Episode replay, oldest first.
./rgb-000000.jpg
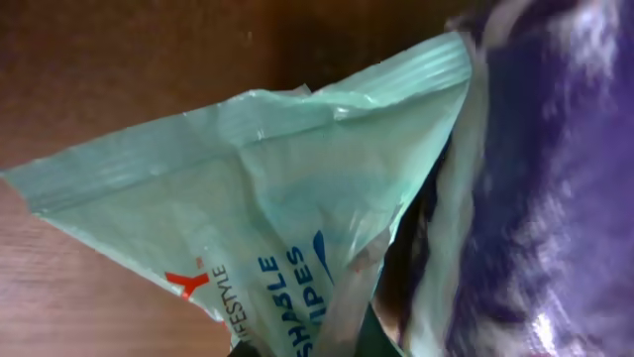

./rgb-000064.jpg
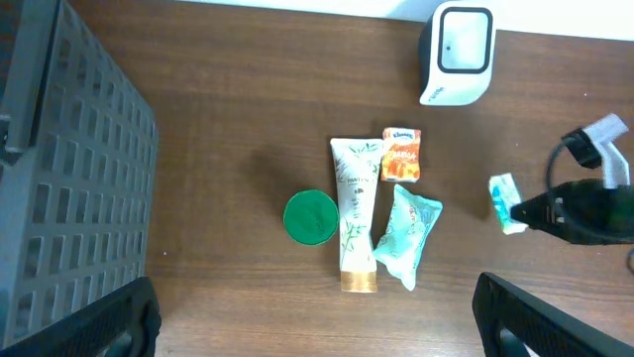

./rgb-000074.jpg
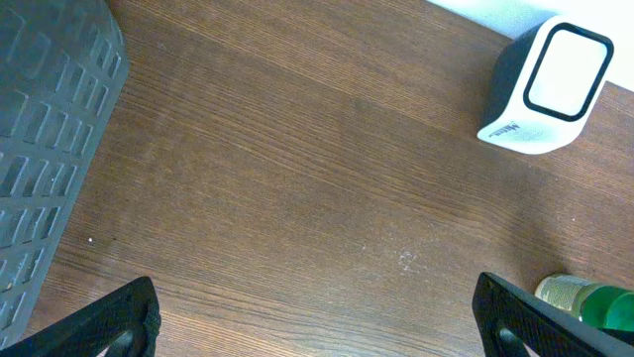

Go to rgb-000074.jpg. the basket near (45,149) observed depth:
9 inches
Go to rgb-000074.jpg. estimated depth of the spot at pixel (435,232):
15 inches
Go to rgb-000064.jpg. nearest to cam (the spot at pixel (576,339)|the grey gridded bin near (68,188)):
The spot at pixel (576,339)
